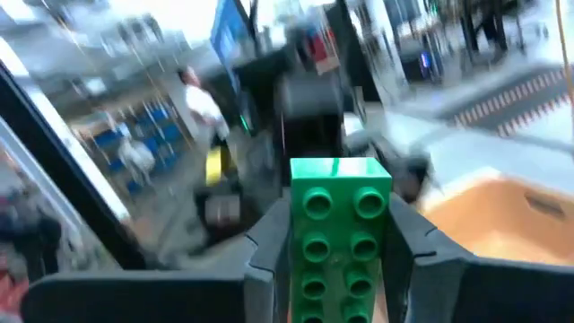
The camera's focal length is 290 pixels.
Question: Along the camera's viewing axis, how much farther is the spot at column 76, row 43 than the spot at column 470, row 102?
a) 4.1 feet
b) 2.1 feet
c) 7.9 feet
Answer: b) 2.1 feet

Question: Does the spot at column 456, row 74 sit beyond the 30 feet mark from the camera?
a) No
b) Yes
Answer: a) No

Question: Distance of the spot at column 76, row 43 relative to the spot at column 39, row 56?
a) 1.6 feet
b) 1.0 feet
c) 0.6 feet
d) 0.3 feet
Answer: a) 1.6 feet

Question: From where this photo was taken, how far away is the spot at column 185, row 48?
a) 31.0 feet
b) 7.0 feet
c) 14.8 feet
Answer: c) 14.8 feet

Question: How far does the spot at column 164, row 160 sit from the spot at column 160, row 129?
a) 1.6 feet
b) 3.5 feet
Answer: a) 1.6 feet

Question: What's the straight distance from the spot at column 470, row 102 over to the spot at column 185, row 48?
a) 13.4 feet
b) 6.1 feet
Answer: a) 13.4 feet

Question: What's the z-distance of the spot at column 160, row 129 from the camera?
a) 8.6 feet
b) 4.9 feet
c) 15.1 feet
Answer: c) 15.1 feet

